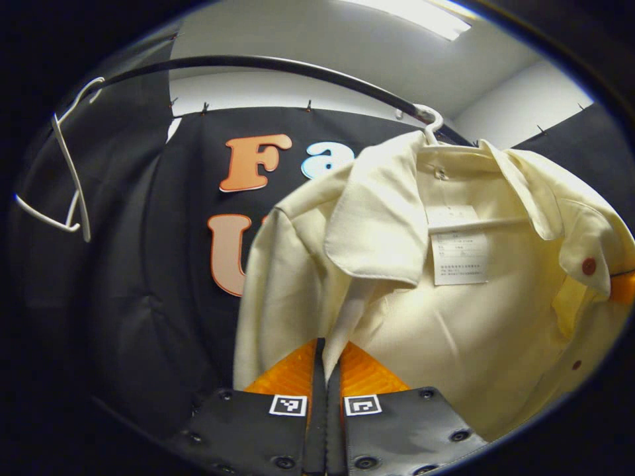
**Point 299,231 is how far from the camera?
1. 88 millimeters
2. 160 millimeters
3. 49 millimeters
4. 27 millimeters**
2.

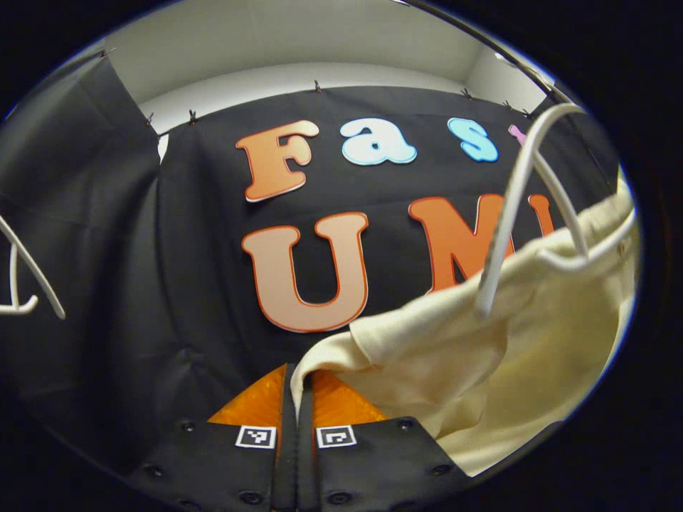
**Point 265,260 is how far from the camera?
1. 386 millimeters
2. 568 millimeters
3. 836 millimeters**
2.

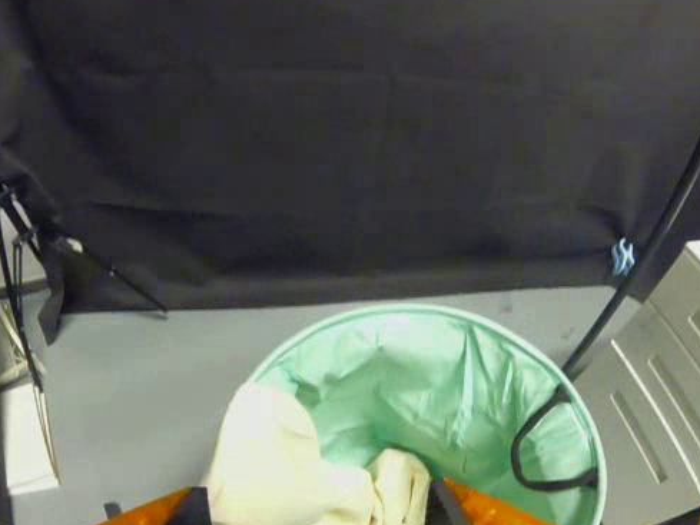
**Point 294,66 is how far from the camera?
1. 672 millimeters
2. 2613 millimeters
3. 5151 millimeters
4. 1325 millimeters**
1.

